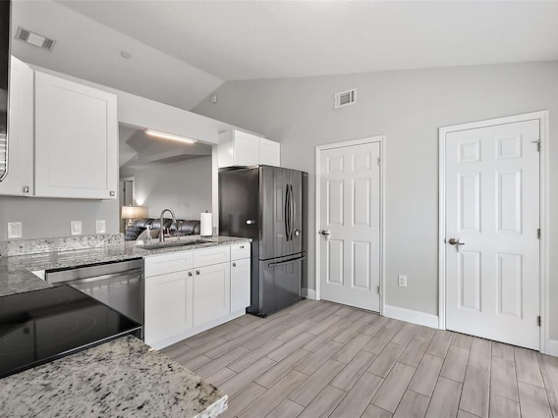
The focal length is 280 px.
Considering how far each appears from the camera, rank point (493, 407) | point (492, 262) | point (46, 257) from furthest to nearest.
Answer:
point (492, 262) → point (46, 257) → point (493, 407)

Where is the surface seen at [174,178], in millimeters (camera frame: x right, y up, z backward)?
(-2090, 621, -5654)

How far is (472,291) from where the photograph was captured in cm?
275

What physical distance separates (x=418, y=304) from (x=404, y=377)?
116 centimetres

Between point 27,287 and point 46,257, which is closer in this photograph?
point 27,287

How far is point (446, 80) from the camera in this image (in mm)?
2873

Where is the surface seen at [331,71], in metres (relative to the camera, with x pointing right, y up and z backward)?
(0.67, 1.75, -3.52)

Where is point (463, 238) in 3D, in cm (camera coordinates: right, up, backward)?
(188, -31, -279)

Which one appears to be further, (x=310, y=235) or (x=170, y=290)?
(x=310, y=235)

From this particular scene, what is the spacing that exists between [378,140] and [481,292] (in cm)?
194

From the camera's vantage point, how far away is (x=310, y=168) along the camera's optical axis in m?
3.92

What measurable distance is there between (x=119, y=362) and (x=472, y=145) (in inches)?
128

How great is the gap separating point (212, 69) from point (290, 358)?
382 centimetres

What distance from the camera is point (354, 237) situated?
353cm

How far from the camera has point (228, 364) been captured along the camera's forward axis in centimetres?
228

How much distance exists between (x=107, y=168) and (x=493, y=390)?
3.44m

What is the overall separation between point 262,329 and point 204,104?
13.0ft

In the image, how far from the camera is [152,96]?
4.61 metres

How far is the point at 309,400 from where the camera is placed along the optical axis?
1.85 meters

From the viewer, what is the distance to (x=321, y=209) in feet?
12.6

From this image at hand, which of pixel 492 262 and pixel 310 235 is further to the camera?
pixel 310 235

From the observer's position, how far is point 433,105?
9.70ft

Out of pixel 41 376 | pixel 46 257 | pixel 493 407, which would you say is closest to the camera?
pixel 41 376
